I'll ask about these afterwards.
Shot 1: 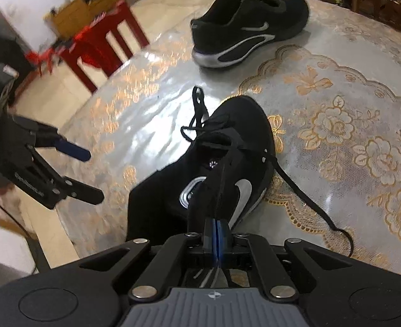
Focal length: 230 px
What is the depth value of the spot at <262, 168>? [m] 0.265 metres.
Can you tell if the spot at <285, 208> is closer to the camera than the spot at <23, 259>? Yes.
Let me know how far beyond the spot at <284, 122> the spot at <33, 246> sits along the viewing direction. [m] 0.914 metres.
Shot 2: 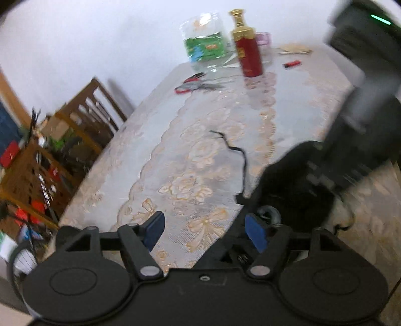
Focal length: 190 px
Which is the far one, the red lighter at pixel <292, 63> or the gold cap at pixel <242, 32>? The red lighter.
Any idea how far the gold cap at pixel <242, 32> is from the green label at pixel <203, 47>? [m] 0.406 metres.
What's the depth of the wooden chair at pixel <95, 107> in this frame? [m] 1.033 metres.
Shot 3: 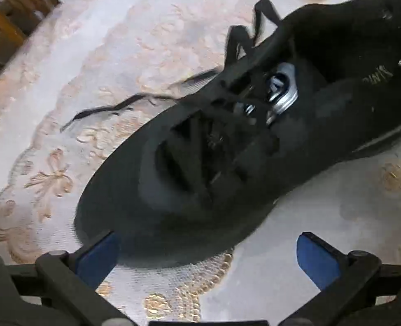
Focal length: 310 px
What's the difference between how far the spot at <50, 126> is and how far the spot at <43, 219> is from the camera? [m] 0.068 metres.
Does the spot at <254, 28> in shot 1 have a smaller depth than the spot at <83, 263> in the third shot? No.
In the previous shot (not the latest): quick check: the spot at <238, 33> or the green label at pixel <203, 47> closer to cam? The spot at <238, 33>.
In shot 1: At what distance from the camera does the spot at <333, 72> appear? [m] 0.352 metres.
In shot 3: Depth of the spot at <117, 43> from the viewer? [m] 0.395 metres.
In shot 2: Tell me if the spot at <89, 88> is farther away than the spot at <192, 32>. Yes.
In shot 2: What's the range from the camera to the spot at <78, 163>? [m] 1.203 metres.
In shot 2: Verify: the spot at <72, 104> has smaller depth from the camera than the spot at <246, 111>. No.
